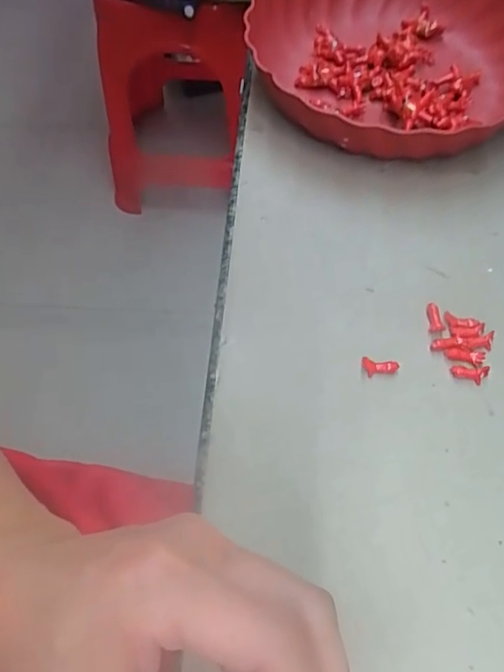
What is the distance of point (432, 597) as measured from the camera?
260 mm

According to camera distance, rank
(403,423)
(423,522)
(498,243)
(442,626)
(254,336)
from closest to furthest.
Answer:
(442,626) < (423,522) < (403,423) < (254,336) < (498,243)

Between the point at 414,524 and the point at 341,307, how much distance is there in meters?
0.141

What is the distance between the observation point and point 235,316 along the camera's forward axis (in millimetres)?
346

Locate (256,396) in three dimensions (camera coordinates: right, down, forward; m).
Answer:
(0.003, 0.036, 0.317)

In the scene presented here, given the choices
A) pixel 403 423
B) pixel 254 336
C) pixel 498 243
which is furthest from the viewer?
pixel 498 243

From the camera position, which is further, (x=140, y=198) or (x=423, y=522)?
(x=140, y=198)

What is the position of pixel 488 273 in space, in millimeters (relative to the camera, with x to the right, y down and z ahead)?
(162, -43, 358)

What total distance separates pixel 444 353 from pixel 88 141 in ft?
4.541

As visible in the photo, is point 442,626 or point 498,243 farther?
point 498,243

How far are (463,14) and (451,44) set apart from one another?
0.079 feet

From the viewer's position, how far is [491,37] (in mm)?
456

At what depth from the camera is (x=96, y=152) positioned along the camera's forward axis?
1.490m

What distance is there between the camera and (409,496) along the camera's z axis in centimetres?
28.7

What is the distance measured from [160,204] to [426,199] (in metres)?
1.011

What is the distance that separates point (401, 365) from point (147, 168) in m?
1.098

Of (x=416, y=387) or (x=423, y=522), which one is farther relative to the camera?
(x=416, y=387)

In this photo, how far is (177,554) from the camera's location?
152 mm

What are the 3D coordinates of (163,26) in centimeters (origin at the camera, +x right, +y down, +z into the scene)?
(-15.6, -54.7, 96.2)

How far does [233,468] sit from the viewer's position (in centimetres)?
29.8

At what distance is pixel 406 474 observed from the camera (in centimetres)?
29.3

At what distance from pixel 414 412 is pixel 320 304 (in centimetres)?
9.3

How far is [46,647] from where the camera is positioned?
150mm
